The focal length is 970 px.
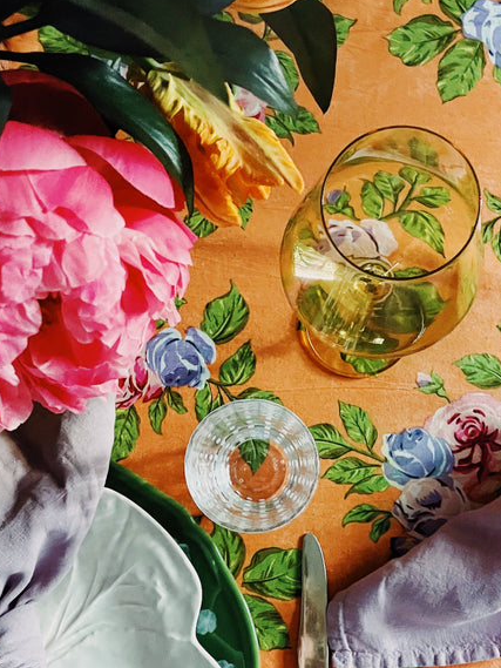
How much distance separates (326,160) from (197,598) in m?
0.30

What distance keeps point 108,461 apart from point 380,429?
20 centimetres

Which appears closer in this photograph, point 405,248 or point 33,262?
point 33,262

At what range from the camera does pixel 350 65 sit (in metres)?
0.70

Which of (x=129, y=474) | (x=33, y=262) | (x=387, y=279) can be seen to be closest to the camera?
(x=33, y=262)

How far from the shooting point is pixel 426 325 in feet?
1.95

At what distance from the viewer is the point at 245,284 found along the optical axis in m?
0.66

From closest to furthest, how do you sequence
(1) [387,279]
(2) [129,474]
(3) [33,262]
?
(3) [33,262] < (1) [387,279] < (2) [129,474]

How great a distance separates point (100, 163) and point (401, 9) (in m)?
0.49

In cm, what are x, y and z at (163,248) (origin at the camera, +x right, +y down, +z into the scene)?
(-3, -2, 28)

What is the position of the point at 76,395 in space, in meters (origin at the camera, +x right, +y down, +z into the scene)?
(-0.05, 0.02, 0.30)

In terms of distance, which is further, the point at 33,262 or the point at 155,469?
the point at 155,469

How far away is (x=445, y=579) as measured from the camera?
624 mm

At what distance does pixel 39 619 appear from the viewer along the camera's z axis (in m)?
0.59

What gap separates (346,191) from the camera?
63 centimetres

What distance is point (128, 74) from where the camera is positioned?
0.34 meters

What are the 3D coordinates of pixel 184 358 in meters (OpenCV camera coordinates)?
(-0.04, 0.02, 0.66)

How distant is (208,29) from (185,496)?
16.5 inches

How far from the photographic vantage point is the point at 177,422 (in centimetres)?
65

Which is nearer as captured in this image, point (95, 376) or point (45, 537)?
point (95, 376)

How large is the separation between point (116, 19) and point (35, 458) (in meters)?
0.38

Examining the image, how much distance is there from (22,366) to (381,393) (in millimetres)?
406

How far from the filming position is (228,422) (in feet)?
2.11
